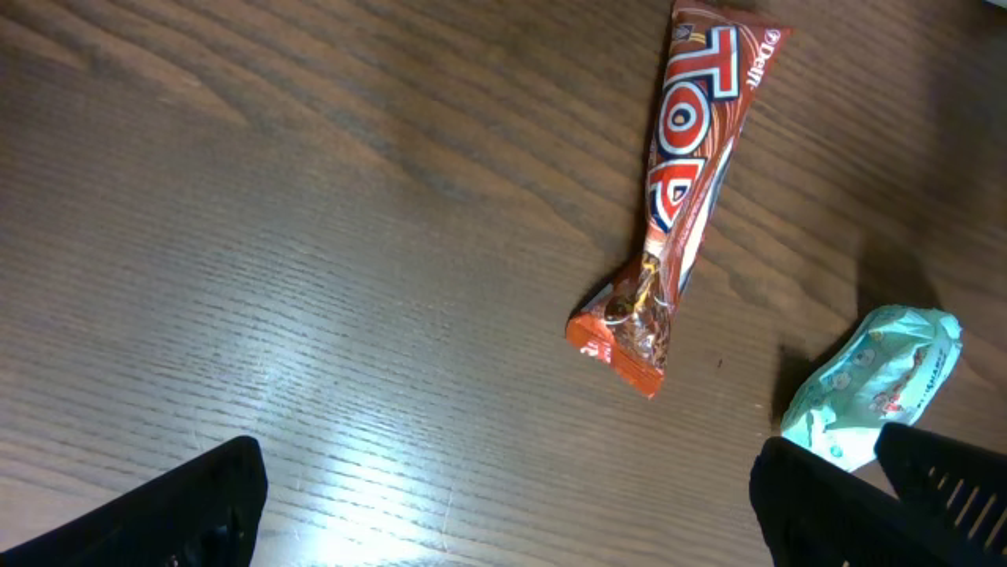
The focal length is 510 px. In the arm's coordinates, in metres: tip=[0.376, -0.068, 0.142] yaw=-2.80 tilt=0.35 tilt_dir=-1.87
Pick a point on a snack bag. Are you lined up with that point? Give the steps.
Snack bag: at (726, 44)
Where the gripper would land: (436, 300)
Offset right in the image ≈ 0.120 m
Offset up in the image ≈ 0.113 m
Image right, in the arm's axes = (cos(yaw), sin(yaw)) = (cos(-2.80), sin(-2.80)) = (-0.942, -0.335)
Image up, in the arm's axes = (-sin(yaw), cos(yaw)) = (0.335, -0.942)
Move = offset right · image right + offset up · image up = 0.120 · (-0.942, -0.335) + 0.113 · (0.335, -0.942) = (-0.075, -0.147) m
Target = tip + move = (0.376, -0.068) + (-0.075, -0.147) = (0.301, -0.215) m
Distance to move = √((-0.075)² + (-0.147)²) = 0.165 m
Lined up (within 0.02 m)? 0.165 ≥ 0.02, so no
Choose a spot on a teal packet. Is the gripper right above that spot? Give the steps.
Teal packet: at (875, 386)
Where the gripper would land: (436, 300)
Offset right in the image ≈ 0.221 m
Offset up in the image ≈ -0.045 m
Image right, in the arm's axes = (cos(yaw), sin(yaw)) = (cos(-2.80), sin(-2.80)) = (-0.942, -0.335)
Image up, in the arm's axes = (-sin(yaw), cos(yaw)) = (0.335, -0.942)
Move = offset right · image right + offset up · image up = 0.221 · (-0.942, -0.335) + (-0.045) · (0.335, -0.942) = (-0.223, -0.032) m
Target = tip + move = (0.376, -0.068) + (-0.223, -0.032) = (0.153, -0.100) m
Distance to move = √((-0.223)² + (-0.032)²) = 0.225 m
Lined up (within 0.02 m)? 0.225 ≥ 0.02, so no
